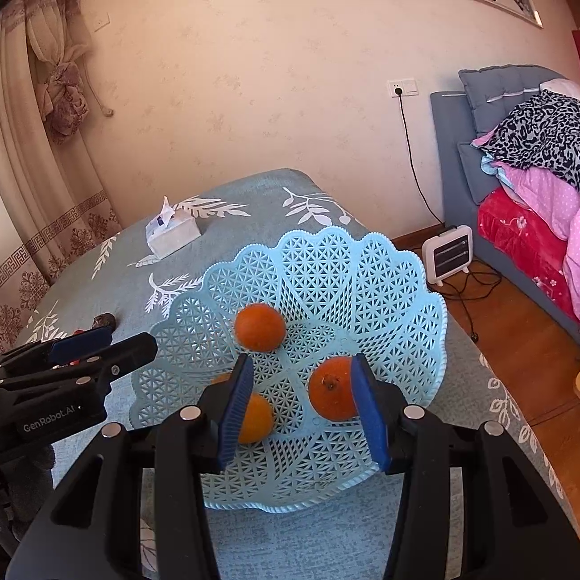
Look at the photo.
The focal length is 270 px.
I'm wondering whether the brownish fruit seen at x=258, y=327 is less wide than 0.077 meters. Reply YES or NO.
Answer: YES
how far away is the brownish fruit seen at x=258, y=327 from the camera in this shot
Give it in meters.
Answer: 0.203 meters
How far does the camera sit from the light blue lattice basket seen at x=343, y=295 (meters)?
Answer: 0.222 meters
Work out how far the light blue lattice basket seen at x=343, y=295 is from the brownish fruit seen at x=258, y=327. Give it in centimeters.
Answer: 7.3 centimeters
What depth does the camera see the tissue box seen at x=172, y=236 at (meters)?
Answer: 0.435 meters
